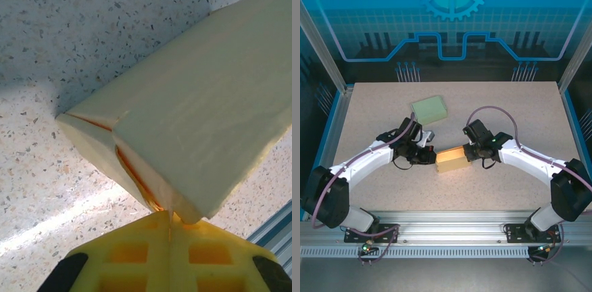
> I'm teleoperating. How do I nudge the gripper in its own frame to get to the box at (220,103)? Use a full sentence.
Along the gripper's own axes, the box at (220,103) is offset from the fingertips by 0.018 m to the right, 0.039 m up and 0.020 m forward.
